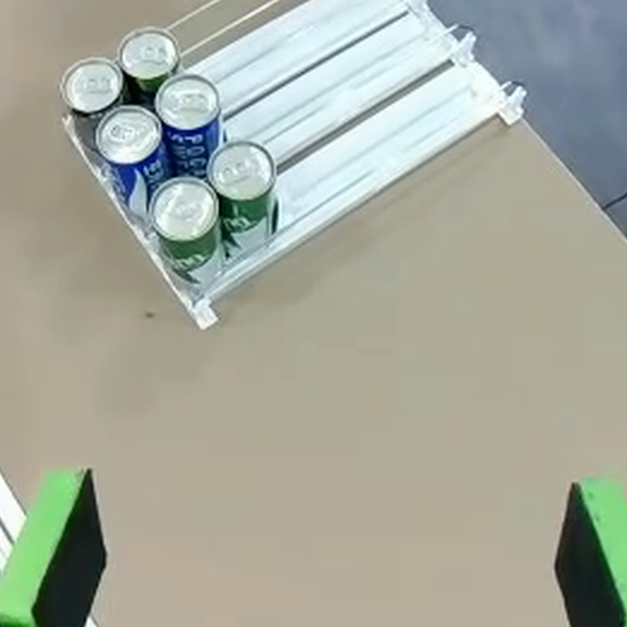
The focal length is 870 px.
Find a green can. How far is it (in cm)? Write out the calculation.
Location: (239, 174)
Edge pixels: (219, 202), (275, 187)
Size in the image = √((275 - 219)² + (202 - 187)²) = 58 px
True size ≈ 4.4 cm
Distance from the camera = focal length · true size / size in the image = 870 · 4.4 / 58 = 66.0 cm
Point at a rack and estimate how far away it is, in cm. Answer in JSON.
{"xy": [356, 87], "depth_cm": 83.9}
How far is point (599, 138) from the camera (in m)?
1.86
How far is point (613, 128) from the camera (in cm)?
187.2
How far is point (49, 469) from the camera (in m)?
0.71
